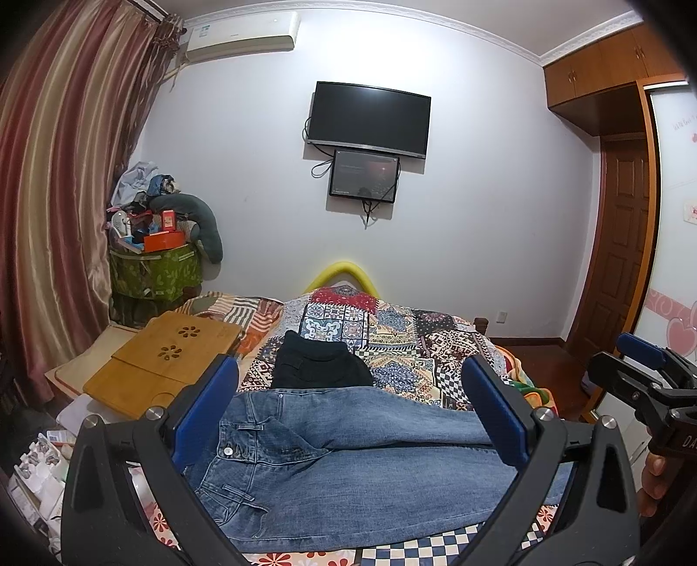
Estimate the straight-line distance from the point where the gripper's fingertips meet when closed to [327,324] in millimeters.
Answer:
748

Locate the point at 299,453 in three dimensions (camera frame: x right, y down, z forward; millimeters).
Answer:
(-79, 274, 357)

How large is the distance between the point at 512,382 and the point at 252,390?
2.182ft

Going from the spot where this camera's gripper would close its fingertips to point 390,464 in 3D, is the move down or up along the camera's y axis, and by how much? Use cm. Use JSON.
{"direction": "down", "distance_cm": 23.1}

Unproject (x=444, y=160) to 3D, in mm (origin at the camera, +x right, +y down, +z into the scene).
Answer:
(613, -784, 1539)

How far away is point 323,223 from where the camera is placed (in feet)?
5.429

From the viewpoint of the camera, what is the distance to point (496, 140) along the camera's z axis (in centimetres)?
148.7

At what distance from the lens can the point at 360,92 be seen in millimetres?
1354

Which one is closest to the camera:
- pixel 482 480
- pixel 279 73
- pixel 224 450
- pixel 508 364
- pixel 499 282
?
pixel 482 480

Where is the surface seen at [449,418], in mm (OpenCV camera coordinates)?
(199, 274, 459)

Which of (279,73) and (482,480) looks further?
(279,73)

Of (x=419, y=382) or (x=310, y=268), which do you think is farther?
(x=310, y=268)

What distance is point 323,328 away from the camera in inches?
33.60

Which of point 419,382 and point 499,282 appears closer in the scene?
point 419,382

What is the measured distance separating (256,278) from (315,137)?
3.258 ft

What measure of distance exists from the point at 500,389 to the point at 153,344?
879mm

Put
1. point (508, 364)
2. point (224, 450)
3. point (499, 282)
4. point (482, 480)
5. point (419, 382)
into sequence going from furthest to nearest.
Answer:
point (499, 282) > point (508, 364) > point (419, 382) > point (224, 450) > point (482, 480)

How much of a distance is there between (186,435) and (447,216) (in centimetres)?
179.5

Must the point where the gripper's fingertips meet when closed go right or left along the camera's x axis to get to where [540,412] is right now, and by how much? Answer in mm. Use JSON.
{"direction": "right", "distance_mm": 63}

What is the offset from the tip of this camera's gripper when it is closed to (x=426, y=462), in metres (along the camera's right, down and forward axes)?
(0.115, 0.236, 0.191)

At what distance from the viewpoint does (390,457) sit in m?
0.335

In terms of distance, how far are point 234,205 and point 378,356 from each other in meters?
1.398

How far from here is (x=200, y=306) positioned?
100.9cm

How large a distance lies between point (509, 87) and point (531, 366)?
214.5 cm

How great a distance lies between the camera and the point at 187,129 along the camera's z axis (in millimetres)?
1418

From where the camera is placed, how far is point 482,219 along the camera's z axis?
1655 millimetres

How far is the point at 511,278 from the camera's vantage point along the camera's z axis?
1.791 metres
